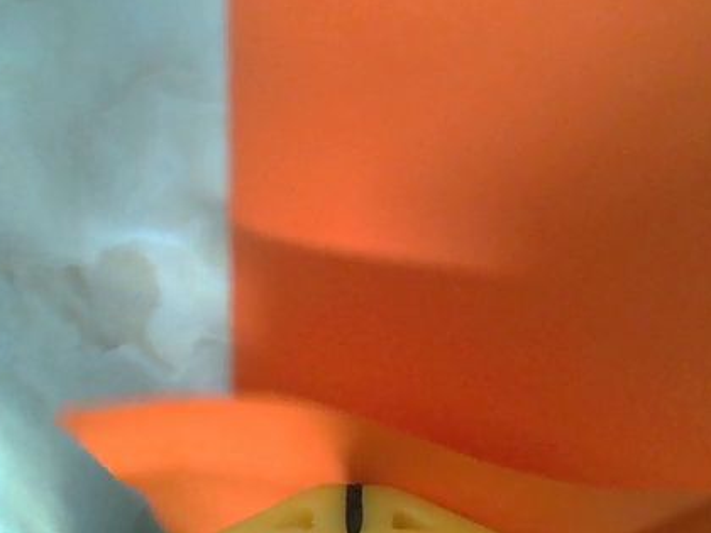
Q: How far does the surface at x=115, y=146 lie from the point of view of this shot?
a) 145 millimeters
b) 76 millimeters
A: a)
Q: Estimate, in the real 3D scene, the distance from the surface at x=178, y=148 to the surface at x=677, y=298.
a) 199 millimeters
b) 95 millimeters
c) 45 millimeters
d) 418 millimeters
A: b)
Q: Determine whether the surface at x=178, y=148 or the surface at x=503, y=313 is closer to the camera.
a) the surface at x=503, y=313
b) the surface at x=178, y=148
A: a)
Q: Estimate the distance between the camera and the surface at x=677, y=298.
a) 42 millimeters
b) 80 millimeters
A: b)
Q: how far between the surface at x=115, y=146 and the surface at x=617, y=285
a) 57 millimeters
b) 109 millimeters
A: b)
